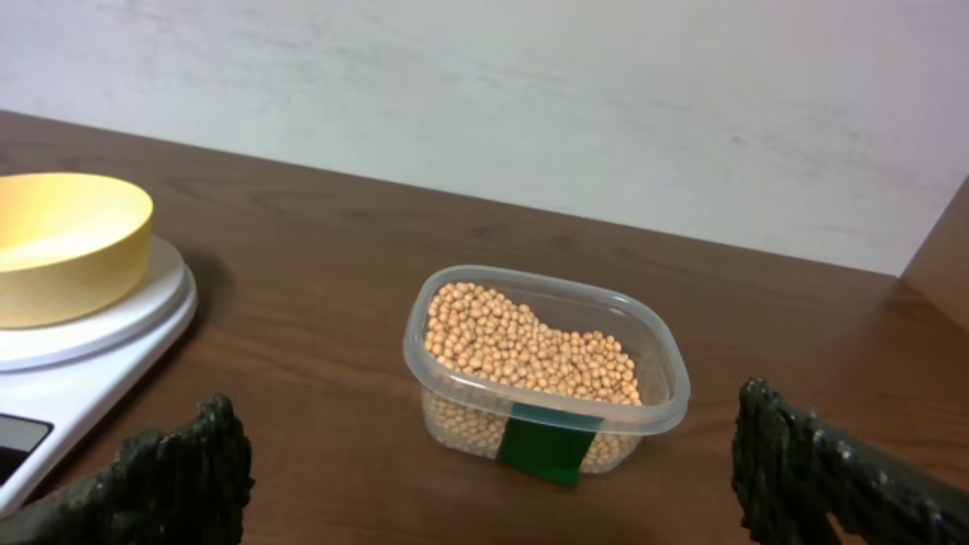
Question: If this photo were rotated 90 degrees counterclockwise, would the white rectangular digital kitchen scale at (76,362) end up nearer the top or bottom?
Answer: Bottom

Question: Taking min over x of the image's centre point and the white rectangular digital kitchen scale at (76,362), which would be picked, the centre or the object?
Answer: The object

